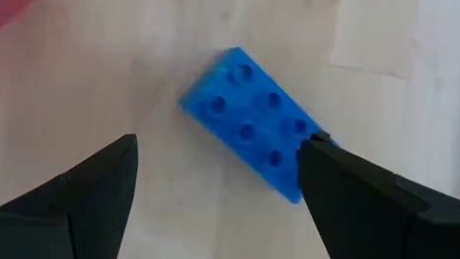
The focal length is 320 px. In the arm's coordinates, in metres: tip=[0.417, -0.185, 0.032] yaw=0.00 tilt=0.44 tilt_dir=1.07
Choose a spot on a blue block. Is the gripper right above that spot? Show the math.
Blue block: pixel (255, 126)
Where the gripper would land: (191, 135)
Offset right in the image ≈ 0.021 m
Offset up in the image ≈ 0.005 m
Image right, in the arm's axes = (cos(yaw), sin(yaw)) = (cos(0.00), sin(0.00)) = (1.000, 0.000)
Image up, in the arm's axes = (-sin(yaw), cos(yaw)) = (0.000, 1.000)
Move = offset right × image right + offset up × image up = 0.021 × (1.000, 0.000) + 0.005 × (0.000, 1.000) = (0.021, 0.005) m
Target = tip + move = (0.417, -0.185) + (0.021, 0.005) = (0.438, -0.180) m
Distance to move = √(0.021² + 0.005²) = 0.022 m
Lined up (within 0.02 m)? 0.022 ≥ 0.02, so no
